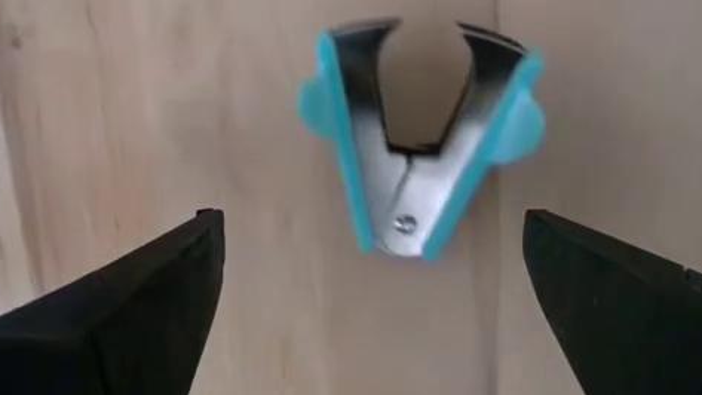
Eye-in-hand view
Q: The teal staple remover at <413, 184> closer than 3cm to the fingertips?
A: Yes
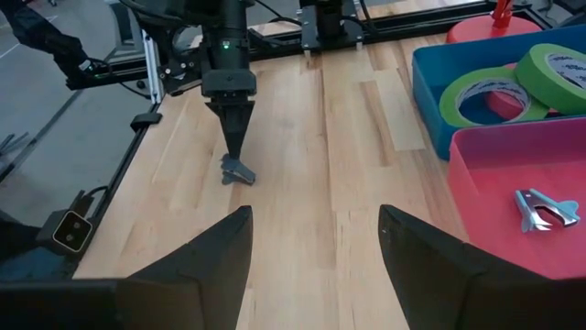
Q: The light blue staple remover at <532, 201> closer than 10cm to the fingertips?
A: No
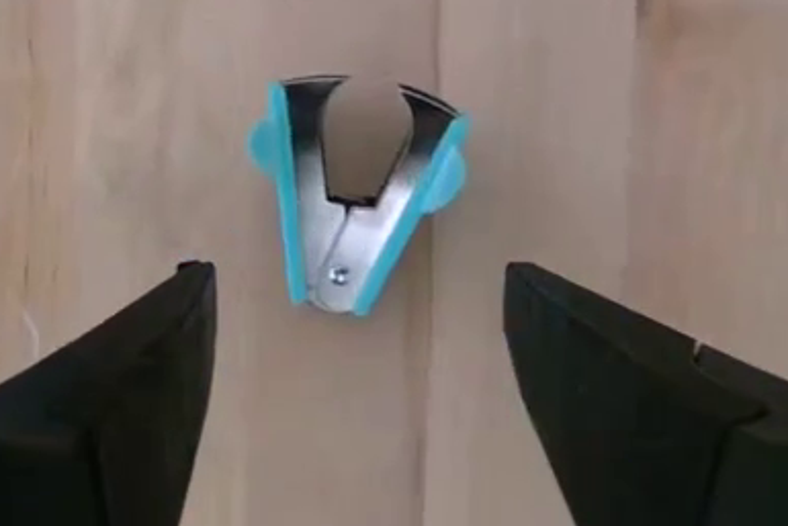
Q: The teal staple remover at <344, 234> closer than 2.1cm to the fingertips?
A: No
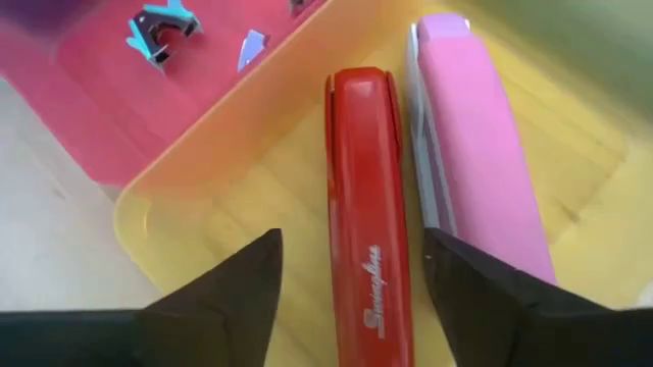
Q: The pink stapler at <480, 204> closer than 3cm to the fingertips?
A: No
